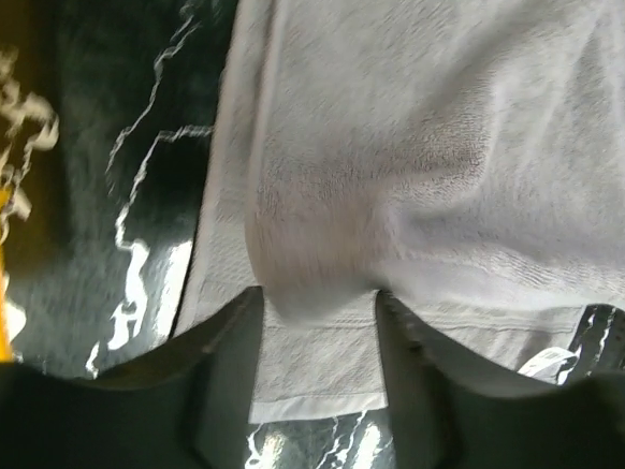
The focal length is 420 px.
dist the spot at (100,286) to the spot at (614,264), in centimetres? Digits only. 31.4
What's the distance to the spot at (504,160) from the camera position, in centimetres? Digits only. 25.1
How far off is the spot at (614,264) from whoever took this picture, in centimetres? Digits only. 27.8
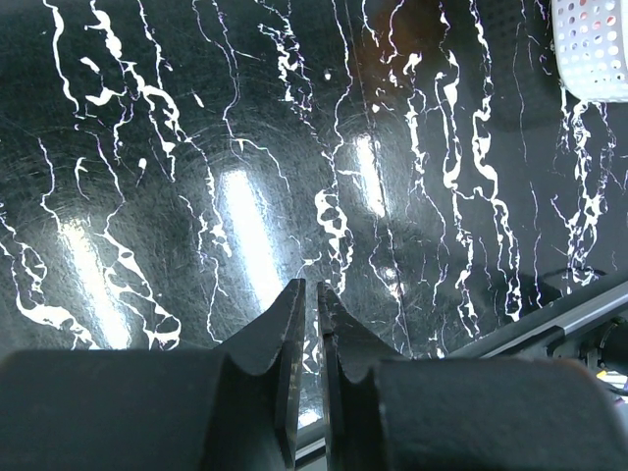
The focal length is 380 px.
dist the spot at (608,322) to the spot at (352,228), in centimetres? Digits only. 37.9
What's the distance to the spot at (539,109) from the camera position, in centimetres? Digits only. 38.7
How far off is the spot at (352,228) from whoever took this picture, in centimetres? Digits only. 33.3
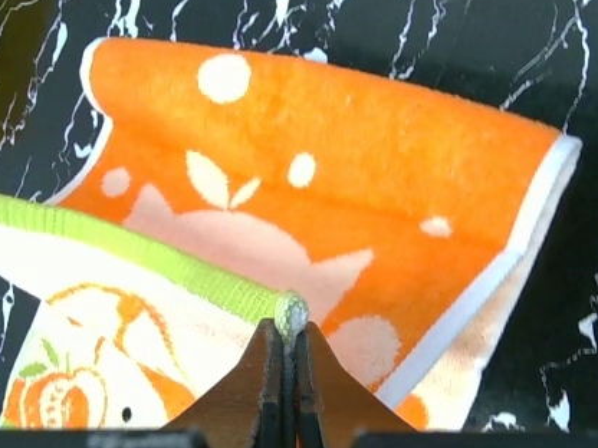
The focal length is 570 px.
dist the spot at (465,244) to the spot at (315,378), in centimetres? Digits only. 12.3
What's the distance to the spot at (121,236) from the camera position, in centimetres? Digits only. 22.3
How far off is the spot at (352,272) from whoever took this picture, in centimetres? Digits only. 21.9
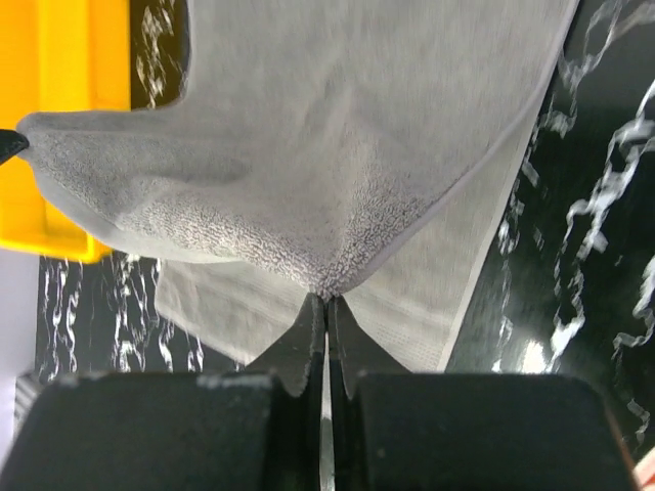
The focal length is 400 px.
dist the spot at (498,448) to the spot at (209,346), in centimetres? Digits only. 46.6
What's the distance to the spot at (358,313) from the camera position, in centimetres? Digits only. 35.9
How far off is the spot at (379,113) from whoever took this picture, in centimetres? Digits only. 32.6
